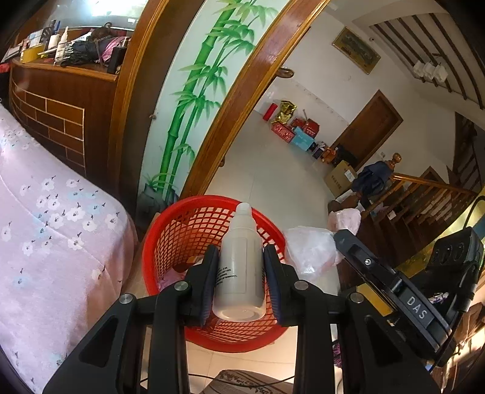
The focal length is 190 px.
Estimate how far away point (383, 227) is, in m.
2.060
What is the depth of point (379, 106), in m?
2.874
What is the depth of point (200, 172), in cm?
41.0
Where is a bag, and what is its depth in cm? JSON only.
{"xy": [309, 248], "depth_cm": 13.9}
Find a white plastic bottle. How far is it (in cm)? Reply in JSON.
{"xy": [239, 267], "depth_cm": 9.7}
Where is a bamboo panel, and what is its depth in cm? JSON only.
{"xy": [194, 91], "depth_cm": 42.0}
